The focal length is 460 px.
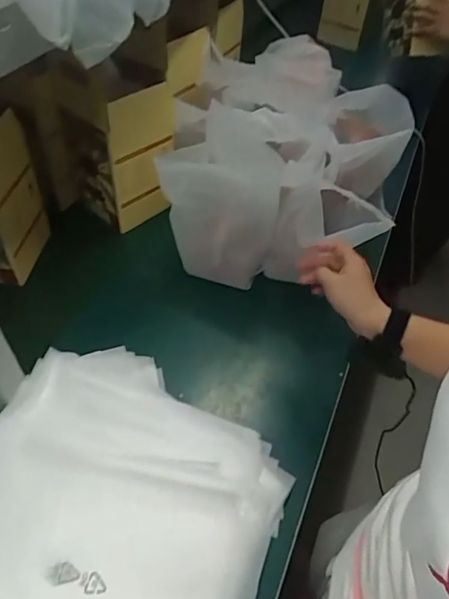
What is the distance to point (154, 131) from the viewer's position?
1051 mm

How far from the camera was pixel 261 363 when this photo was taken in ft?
2.623

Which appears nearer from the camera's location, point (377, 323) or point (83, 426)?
point (377, 323)

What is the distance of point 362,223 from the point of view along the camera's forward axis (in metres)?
0.707

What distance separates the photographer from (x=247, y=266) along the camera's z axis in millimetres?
818

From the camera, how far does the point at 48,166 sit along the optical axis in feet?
2.798

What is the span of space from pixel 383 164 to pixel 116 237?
545 millimetres

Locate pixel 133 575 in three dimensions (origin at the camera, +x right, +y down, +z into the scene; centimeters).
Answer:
(-10.3, 31.3, 52.5)

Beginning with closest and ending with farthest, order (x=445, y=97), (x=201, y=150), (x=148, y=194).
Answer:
(x=201, y=150) → (x=148, y=194) → (x=445, y=97)

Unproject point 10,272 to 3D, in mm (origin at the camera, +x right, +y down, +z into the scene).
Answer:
(-377, -47, 815)

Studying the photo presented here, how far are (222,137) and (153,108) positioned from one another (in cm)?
32.6

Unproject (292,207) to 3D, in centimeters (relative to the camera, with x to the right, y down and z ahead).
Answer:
(10.8, -14.6, 73.7)

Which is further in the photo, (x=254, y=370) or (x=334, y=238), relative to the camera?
(x=254, y=370)

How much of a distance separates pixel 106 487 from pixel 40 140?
0.601 meters

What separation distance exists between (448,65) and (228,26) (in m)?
0.577

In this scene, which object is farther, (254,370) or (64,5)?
(254,370)

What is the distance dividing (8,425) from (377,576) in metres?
0.470

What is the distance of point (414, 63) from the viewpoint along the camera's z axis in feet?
3.988

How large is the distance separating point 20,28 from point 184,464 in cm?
51.7

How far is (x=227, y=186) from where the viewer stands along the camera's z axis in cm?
70.4

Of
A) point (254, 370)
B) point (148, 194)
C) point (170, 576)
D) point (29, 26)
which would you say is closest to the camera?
point (29, 26)

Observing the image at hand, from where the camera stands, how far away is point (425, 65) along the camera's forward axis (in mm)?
1193

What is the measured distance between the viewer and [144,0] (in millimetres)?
577
